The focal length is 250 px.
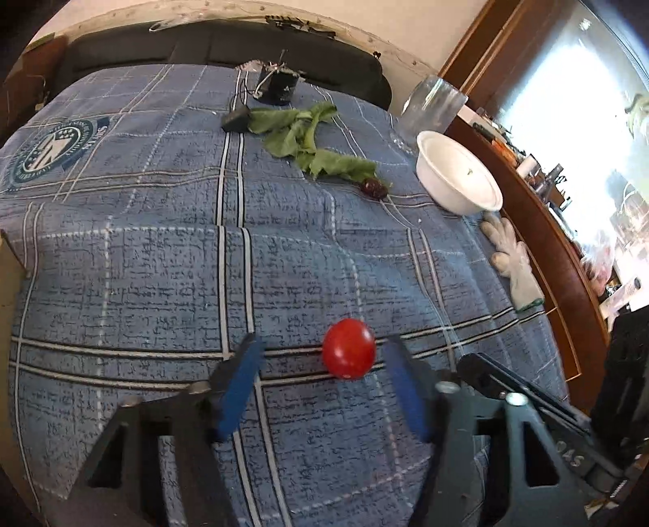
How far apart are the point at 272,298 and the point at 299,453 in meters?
0.086

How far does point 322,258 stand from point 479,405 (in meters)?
0.124

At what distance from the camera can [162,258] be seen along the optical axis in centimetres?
11.5

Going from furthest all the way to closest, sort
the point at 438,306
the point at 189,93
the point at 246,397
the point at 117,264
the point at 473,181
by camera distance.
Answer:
the point at 473,181 → the point at 189,93 → the point at 438,306 → the point at 117,264 → the point at 246,397

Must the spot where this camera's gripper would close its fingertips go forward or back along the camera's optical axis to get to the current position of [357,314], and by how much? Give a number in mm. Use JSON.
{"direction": "forward", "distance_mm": 24}

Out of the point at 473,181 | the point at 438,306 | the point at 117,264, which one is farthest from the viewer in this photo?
the point at 473,181

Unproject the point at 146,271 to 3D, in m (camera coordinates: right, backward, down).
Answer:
(-0.096, -0.111, -0.001)

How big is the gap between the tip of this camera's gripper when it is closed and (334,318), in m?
0.020

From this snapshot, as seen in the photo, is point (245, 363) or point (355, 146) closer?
point (245, 363)

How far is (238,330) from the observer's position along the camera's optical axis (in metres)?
0.123

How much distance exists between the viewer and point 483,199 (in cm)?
29.1

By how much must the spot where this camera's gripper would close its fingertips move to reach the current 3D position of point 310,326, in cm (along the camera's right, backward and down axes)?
(-0.7, -0.9, -0.5)

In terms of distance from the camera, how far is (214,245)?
5.03 inches

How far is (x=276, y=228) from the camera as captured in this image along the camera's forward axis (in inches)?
6.54

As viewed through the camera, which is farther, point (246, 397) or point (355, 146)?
point (355, 146)

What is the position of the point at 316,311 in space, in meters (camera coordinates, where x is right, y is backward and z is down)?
(-0.004, -0.145, 0.022)

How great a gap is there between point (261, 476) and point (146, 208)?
0.174 m

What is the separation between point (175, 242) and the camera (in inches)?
4.63

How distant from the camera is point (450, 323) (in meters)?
0.182

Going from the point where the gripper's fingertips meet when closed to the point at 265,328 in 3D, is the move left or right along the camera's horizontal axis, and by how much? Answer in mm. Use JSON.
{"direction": "left", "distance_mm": 31}

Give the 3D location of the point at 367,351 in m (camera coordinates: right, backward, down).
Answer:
(0.021, -0.115, 0.038)

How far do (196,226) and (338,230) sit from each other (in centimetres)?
10.3

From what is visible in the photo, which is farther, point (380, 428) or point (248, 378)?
point (380, 428)

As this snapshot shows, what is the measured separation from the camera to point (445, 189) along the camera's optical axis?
0.262 meters

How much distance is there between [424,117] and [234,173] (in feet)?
1.094

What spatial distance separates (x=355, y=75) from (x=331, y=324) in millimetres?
1213

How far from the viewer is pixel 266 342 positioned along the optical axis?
0.125 m
